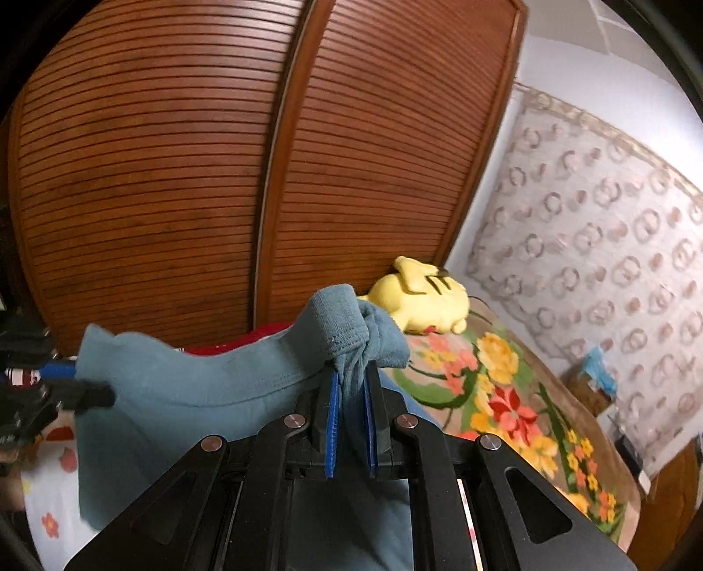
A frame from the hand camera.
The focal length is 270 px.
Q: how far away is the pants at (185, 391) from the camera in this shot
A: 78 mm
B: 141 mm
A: B
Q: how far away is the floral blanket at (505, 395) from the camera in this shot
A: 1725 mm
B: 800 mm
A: B
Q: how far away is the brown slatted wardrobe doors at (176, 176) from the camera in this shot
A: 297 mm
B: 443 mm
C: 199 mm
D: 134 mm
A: B
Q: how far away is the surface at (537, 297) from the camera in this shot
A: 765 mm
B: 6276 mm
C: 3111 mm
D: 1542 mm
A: D
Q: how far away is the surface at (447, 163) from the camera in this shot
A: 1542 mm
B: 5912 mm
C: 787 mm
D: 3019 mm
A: C
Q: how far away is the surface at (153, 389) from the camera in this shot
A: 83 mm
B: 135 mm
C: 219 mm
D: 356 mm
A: B
